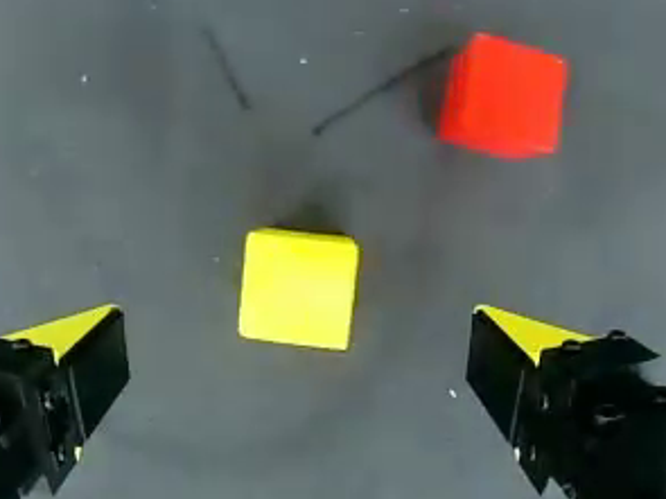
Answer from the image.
camera-to-spot at (10, 222) distance: 16.0 cm
estimated depth of the spot at (283, 30): 15.3 cm
closest to lens, the spot at (412, 145) or the spot at (520, 326): The spot at (520, 326)
the spot at (177, 152) depth: 15.7 cm
real distance the spot at (177, 152) to the spot at (520, 326): 12.3 cm
the spot at (256, 348) camera depth: 16.4 cm
the spot at (62, 267) depth from viewpoint: 16.2 cm
